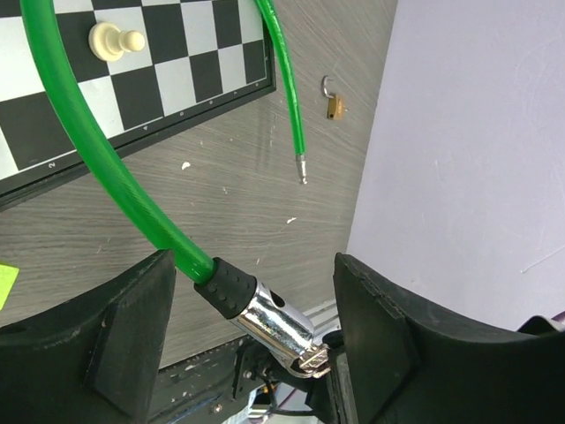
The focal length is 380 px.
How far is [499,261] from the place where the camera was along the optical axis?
70.4cm

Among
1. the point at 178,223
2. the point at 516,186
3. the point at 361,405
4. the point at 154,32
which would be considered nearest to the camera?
the point at 361,405

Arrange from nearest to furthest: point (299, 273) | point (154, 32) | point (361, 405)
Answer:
point (361, 405) < point (154, 32) < point (299, 273)

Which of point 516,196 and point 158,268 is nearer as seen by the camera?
point 158,268

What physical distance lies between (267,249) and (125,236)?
230 mm

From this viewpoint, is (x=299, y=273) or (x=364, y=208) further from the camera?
(x=364, y=208)

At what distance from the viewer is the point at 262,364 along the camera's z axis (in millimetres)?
516

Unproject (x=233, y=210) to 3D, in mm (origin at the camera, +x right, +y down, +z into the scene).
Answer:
(-53, -1, 407)

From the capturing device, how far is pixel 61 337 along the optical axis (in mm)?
63

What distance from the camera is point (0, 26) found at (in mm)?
171

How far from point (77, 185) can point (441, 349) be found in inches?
9.63

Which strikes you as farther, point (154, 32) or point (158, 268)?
point (154, 32)

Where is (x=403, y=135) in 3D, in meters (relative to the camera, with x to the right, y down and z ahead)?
(0.242, -0.153, 0.781)

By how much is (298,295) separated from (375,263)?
0.816ft

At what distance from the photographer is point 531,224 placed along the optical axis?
2.248 ft

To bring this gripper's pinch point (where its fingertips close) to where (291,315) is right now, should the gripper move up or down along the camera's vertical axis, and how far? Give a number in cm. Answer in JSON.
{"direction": "down", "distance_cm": 2.8}

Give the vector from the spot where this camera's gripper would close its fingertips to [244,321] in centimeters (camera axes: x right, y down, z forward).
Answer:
(-0.4, 2.7, 1.0)

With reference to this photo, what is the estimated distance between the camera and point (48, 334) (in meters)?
0.065

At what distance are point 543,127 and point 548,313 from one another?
0.318 m

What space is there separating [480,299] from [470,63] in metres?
0.439

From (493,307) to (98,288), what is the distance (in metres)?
0.757

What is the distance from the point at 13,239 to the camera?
0.701ft

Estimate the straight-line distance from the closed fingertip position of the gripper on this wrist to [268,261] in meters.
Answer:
0.354

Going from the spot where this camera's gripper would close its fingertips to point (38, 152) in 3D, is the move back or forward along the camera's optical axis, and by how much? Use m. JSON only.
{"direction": "forward", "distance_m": 0.048}

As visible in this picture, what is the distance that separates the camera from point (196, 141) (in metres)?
0.336

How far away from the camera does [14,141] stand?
18.6 centimetres

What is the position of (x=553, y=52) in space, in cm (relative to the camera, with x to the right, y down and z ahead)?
(46.7, -27.5, 68.1)
